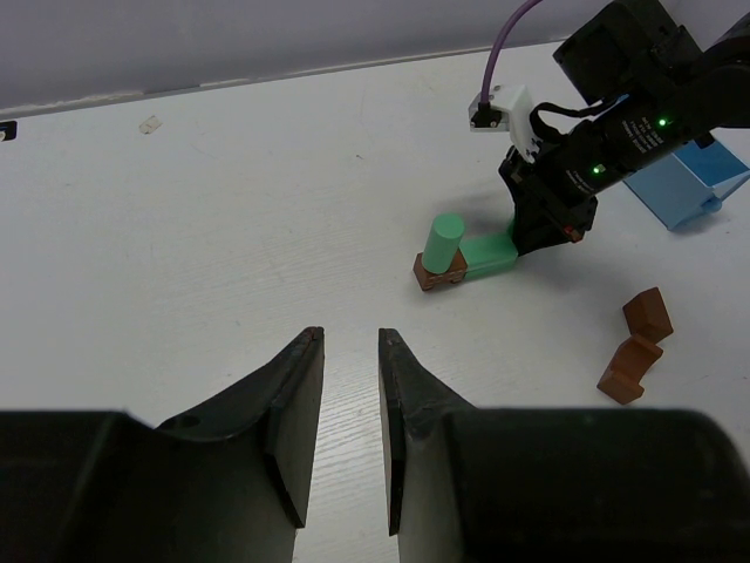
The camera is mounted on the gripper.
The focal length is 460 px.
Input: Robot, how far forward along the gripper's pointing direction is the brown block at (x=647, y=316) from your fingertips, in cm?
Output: 18.1 cm forward.
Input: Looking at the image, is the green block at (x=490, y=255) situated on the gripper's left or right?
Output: I'm going with right.
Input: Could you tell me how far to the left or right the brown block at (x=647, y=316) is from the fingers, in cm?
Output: Maybe 28.0 cm right.
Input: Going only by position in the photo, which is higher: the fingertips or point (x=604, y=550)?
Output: In the photo, the fingertips appear higher than point (x=604, y=550).
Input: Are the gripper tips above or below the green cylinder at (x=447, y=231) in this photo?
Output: The gripper tips appear below the green cylinder at (x=447, y=231) in the photo.
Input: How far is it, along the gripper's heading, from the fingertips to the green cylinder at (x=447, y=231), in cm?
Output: Estimated 21.5 cm.
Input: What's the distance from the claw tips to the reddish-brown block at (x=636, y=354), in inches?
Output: roughly 15.4 in
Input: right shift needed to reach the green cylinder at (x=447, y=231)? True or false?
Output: True.
